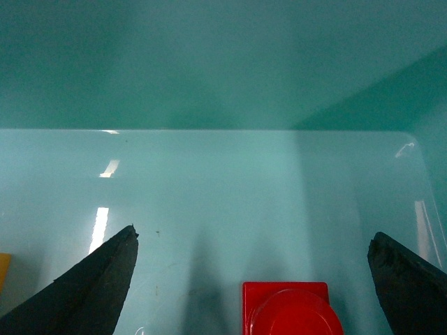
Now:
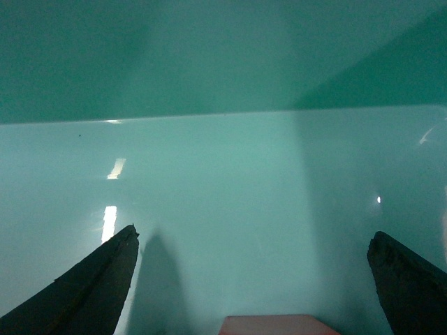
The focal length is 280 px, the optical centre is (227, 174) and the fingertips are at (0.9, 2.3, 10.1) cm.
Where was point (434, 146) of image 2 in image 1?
[403, 164]
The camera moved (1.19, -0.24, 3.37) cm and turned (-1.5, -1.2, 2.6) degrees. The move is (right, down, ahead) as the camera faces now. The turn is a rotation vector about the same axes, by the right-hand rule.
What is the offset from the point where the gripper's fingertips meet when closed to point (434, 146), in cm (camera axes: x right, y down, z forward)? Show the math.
Same point in image 1: (403, 164)
Lens distortion: small
Corrected for the turn = (403, 164) rotated by (1.5, 1.2, -2.6) degrees = (411, 148)
Disparity in x = 411 - 434 = -23 px
Pixels from centre = 411 - 227 = 184 px
Depth = (focal length · move right - pixels from centre · move ahead) / disparity = (280 · 1.19 - 184 · 3.37) / (-23) = (333.2 - 620.08) / (-23) = -286.88 / (-23) = 12.5 cm
Right of the camera = (x - centre x) · depth / focal length = (434 - 227) · 12.5 / 280 = 9.2 cm
Down from the camera = (y - centre y) · depth / focal length = (146 - 174) · 12.5 / 280 = -1.2 cm
Offset = (right, down, depth) - fingertips = (9.2, -1.2, 12.5) - (0.9, 2.3, 10.1) = (8.3, -3.5, 2.4) cm
Would closing now pinch that exact spot? no
